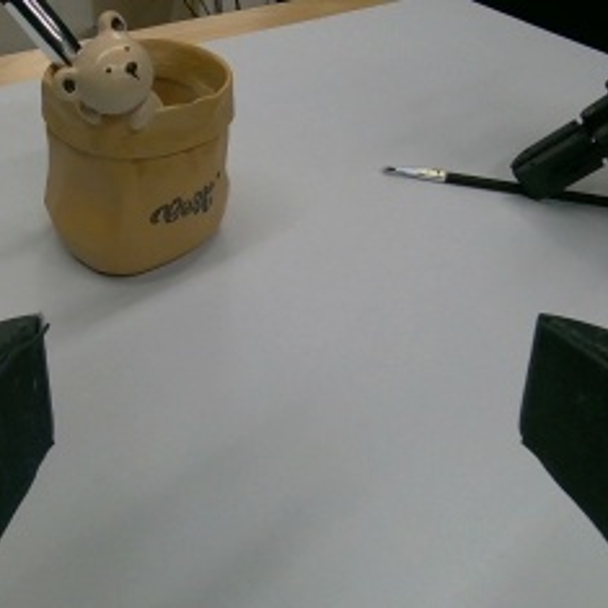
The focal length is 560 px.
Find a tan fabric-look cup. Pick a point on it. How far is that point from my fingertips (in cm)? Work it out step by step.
Where the fingertips would meet: pixel (276, 347), depth ≈ 11.4 cm
Tan fabric-look cup: pixel (138, 179), depth ≈ 22.1 cm
Ahead = object depth - fingertip depth = 22.1 - 11.4 = 10.7 cm
Right of the fingertips ≈ -4.5 cm
Down from the fingertips ≈ -5.9 cm
Straight-line distance = sqrt(ahead^2 + right^2 + down^2) = sqrt(10.7^2 + (-4.5)^2 + (-5.9)^2) = 13.0 cm
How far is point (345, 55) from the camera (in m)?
0.460
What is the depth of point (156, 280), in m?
0.256
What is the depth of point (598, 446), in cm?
7.7
